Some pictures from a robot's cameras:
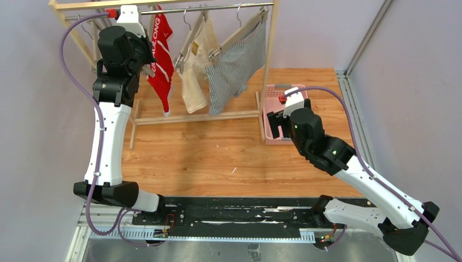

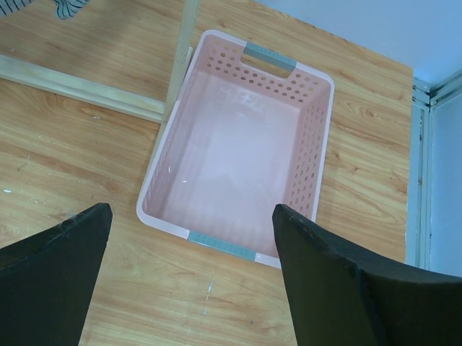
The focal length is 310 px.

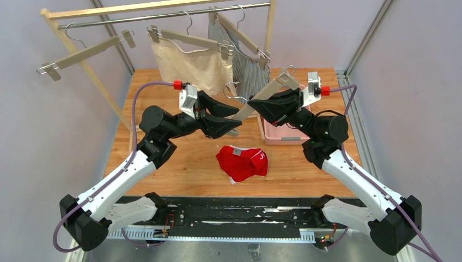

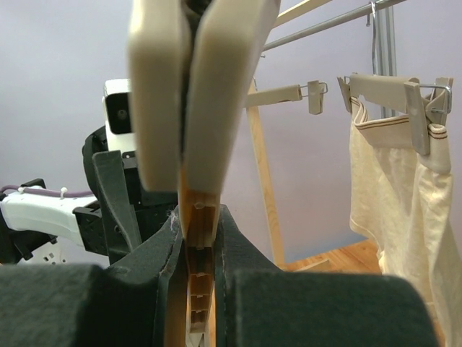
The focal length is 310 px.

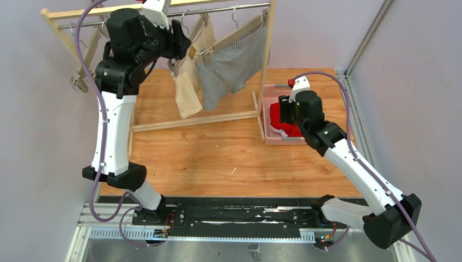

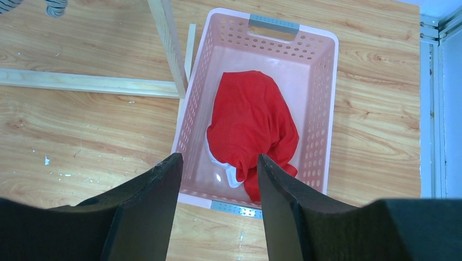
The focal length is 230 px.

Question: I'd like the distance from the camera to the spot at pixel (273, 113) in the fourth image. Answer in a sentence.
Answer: I'd estimate 800 mm.

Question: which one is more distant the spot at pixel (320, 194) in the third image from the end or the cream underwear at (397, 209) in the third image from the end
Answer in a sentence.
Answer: The spot at pixel (320, 194) in the third image from the end sits farther back.

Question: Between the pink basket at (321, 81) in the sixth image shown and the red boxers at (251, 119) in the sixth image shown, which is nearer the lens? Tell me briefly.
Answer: the red boxers

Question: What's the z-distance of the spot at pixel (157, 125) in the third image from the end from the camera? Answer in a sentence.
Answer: I'd say 68 mm.

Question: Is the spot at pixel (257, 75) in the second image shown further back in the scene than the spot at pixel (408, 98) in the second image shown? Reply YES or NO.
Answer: NO

